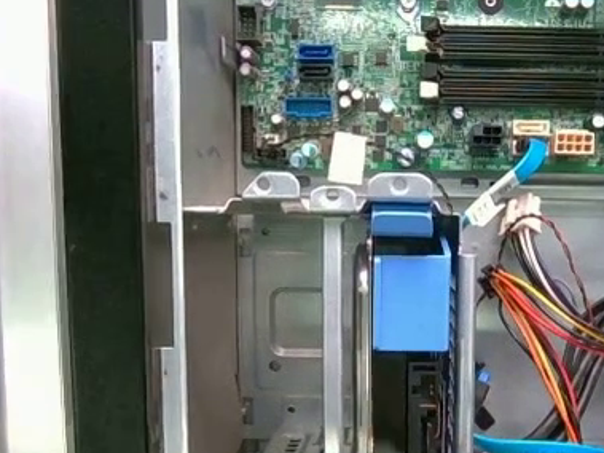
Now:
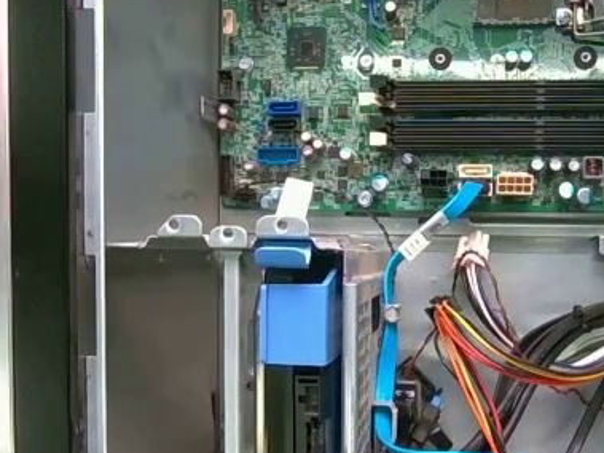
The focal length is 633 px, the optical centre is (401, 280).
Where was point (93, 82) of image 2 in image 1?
[164, 1]
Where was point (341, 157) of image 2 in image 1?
[382, 110]
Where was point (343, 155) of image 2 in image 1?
[384, 108]
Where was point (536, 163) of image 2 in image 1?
[597, 120]
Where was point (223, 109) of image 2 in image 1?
[246, 52]
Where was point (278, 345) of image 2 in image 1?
[392, 327]
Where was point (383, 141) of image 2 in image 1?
[434, 92]
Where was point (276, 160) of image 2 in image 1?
[305, 112]
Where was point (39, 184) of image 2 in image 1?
[99, 131]
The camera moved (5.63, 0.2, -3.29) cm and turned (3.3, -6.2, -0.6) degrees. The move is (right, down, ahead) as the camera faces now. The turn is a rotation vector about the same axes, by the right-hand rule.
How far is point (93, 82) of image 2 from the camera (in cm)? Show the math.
Match in image 1: (164, 1)
Lens distortion: small
Corrected for the turn = (164, 1) rotated by (-3.3, 6.2, 0.6) degrees = (246, 50)
Parallax in x = 246 - 93 = 153 px
Pixels from centre = 246 - 401 = -155 px
Depth = (focal length · move right - pixels from centre · move ahead) / parallax = (633 · 5.63 - (-155) · (-3.29)) / 153 = (3563.79 - 509.95) / 153 = 3053.84 / 153 = 20.0 cm
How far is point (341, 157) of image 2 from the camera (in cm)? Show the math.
Match in image 1: (382, 110)
Lens distortion: small
Corrected for the turn = (382, 110) rotated by (-3.3, 6.2, 0.6) degrees = (452, 148)
Parallax in x = 452 - 341 = 111 px
Pixels from centre = 452 - 401 = 51 px
Depth = (focal length · move right - pixels from centre · move ahead) / parallax = (633 · 5.63 - 51 · (-3.29)) / 111 = (3563.79 - (-167.79)) / 111 = 3731.58 / 111 = 33.6 cm
